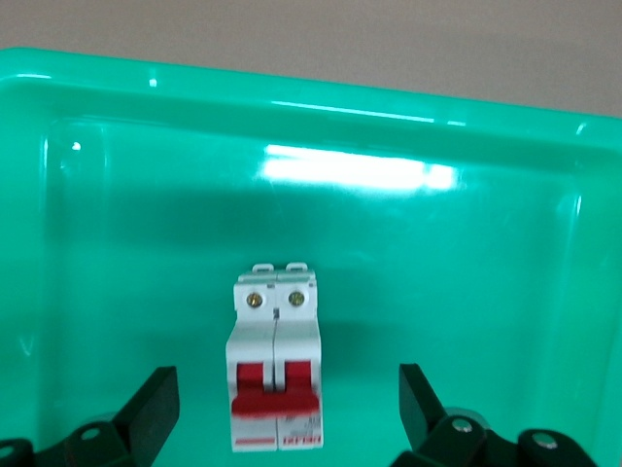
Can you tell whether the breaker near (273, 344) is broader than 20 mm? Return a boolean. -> true
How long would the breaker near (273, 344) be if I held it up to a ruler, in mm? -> 87 mm
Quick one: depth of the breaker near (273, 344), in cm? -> 15.3 cm
